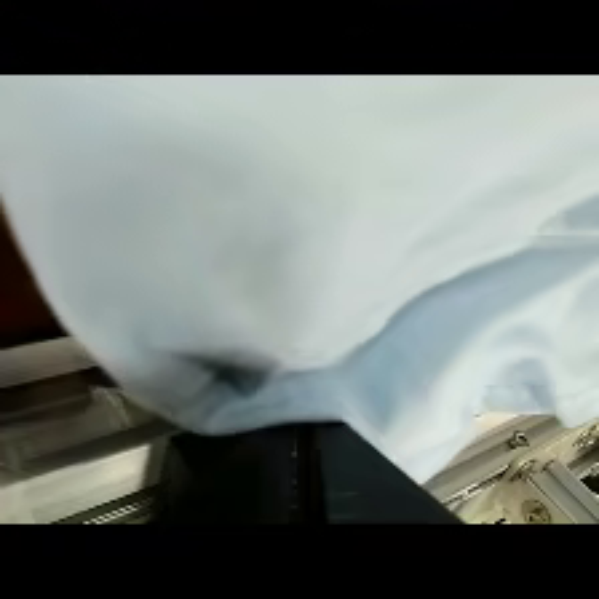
the point at 102,485 camera range: 17.7 cm.
sensor-to-point at 447,488 distance: 33.9 cm.
the point at 482,477 depth from viewpoint: 35.0 cm.
the point at 509,501 depth value: 38.6 cm.
the point at 565,469 depth estimate: 38.7 cm.
